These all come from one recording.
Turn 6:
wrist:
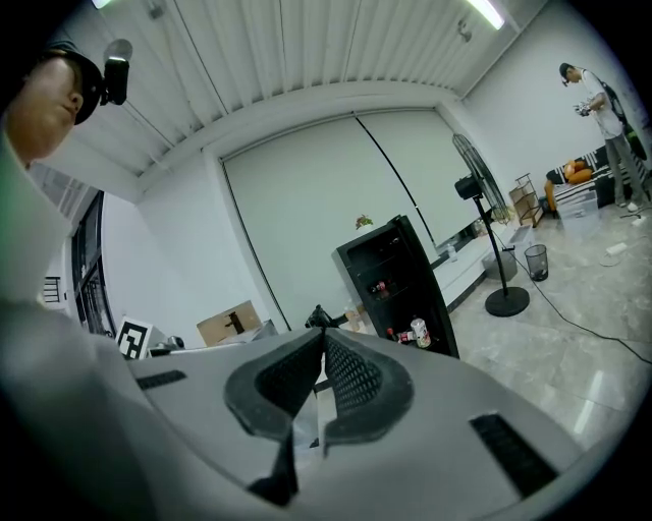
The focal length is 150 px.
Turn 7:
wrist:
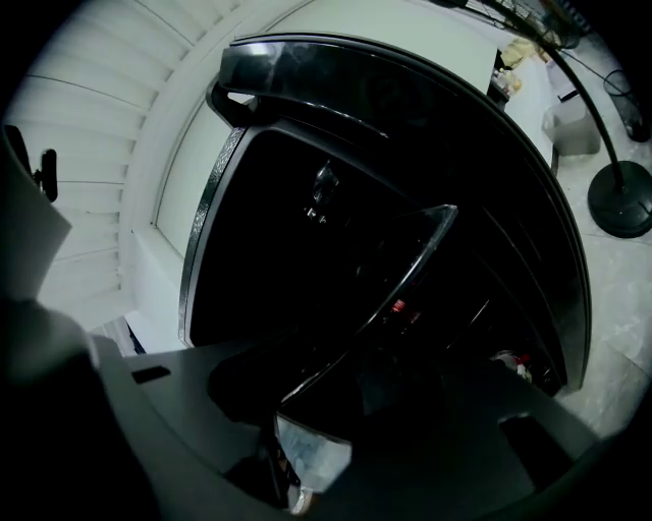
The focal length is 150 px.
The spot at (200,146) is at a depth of 0.84 meters.
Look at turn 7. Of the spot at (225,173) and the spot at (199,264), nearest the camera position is the spot at (225,173).
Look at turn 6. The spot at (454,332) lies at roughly 1.00 meters from the camera.
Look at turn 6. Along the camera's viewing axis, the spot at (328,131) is 1.55 meters out.
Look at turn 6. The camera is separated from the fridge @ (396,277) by 1.01 meters.
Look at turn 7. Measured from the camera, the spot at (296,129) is 0.10 meters away.
